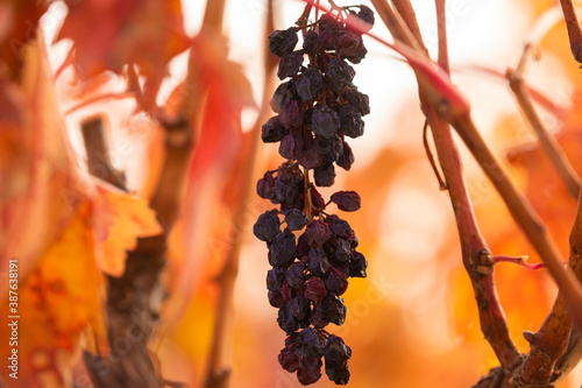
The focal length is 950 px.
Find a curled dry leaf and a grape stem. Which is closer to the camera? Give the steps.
Curled dry leaf: pixel (119, 226), depth ≈ 49.6 cm
Grape stem: pixel (307, 195), depth ≈ 37.2 cm
Depths: 37.2 < 49.6
Closer: grape stem
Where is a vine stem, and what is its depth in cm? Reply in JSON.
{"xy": [518, 261], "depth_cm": 39.4}
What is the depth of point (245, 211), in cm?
58.0
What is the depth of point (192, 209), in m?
0.56
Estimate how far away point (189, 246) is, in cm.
54.6
